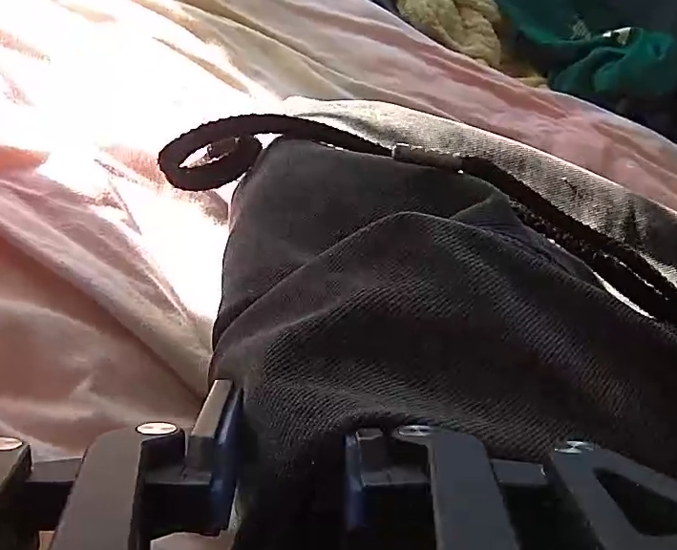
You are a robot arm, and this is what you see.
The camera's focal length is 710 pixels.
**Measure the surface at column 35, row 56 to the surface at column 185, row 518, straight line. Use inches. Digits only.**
14.8

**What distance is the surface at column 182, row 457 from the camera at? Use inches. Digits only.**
4.1

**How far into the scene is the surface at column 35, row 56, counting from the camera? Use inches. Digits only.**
15.6

